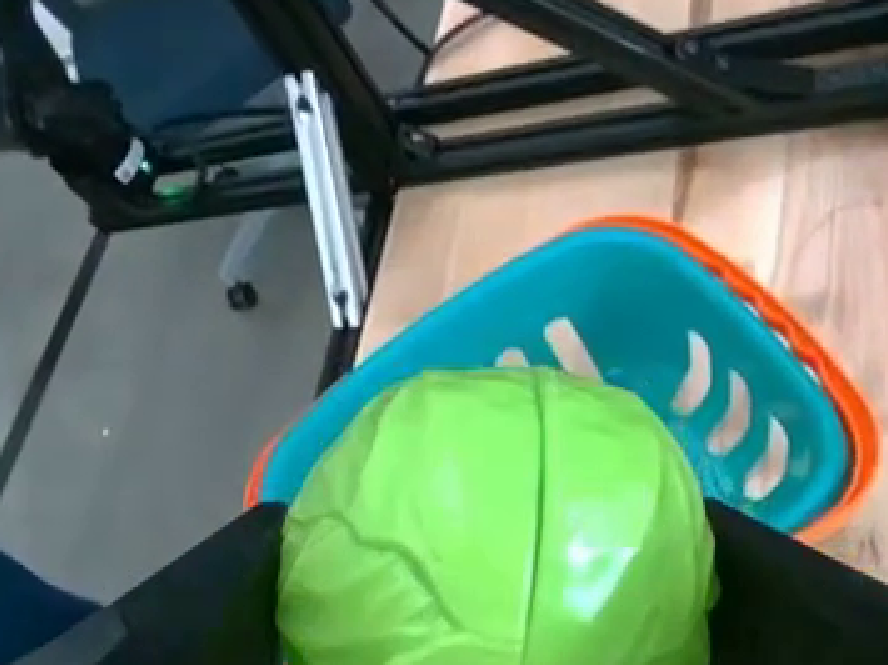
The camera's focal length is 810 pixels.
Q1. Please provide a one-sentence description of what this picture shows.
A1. A gripper holds a green, cabbage-like object in front of a teal basket with an orange basket rim visible around it, near a black metal frame.

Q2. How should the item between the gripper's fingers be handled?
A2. Grip it gently but securely.

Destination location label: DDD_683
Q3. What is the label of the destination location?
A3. DDD_683

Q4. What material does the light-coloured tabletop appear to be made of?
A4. Wood

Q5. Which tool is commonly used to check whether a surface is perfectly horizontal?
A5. A spirit level

